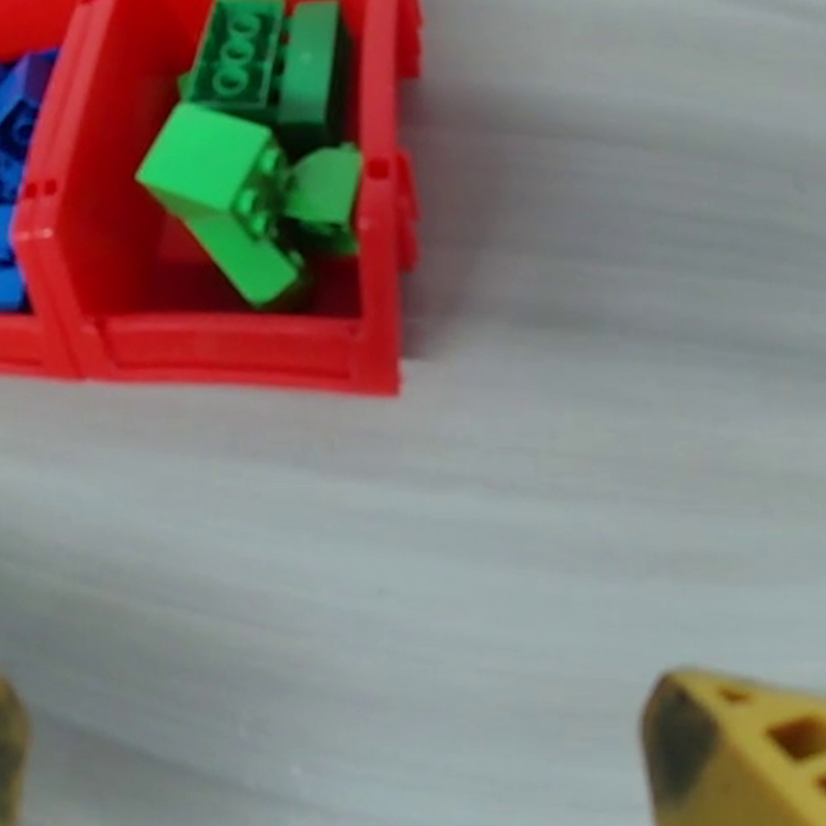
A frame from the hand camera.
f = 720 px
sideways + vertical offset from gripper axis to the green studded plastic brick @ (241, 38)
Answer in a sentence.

The in-plane displacement from the gripper axis to the green studded plastic brick @ (241, 38) amounts to 0.044 meters to the left and 0.085 meters up.

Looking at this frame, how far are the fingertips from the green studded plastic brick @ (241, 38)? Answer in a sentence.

The green studded plastic brick @ (241, 38) lies roughly 0.261 meters from the fingertips.

